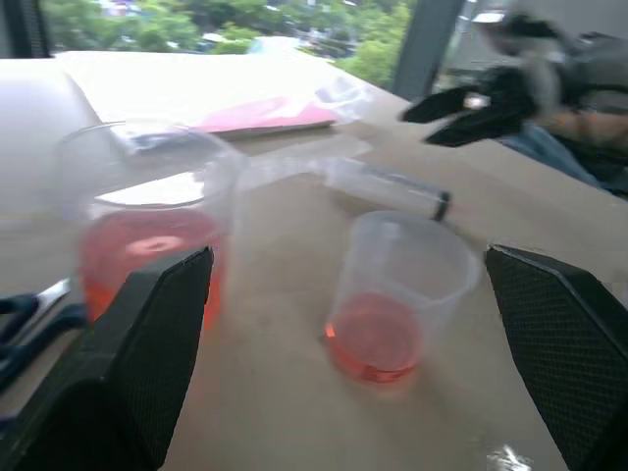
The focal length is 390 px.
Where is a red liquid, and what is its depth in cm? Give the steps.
Position in the image: (374, 334)
Edge pixels: (332, 321), (418, 356)
Size in pixels = √((418 − 332)² + (356 − 321)²) = 93 px
True size ≈ 5.5 cm
Depth = focal length × true size ÷ size in pixels = 390 × 5.5 ÷ 93 = 23.1 cm
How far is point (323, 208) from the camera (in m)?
0.385
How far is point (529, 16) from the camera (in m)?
0.354
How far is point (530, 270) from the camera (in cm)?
8.3
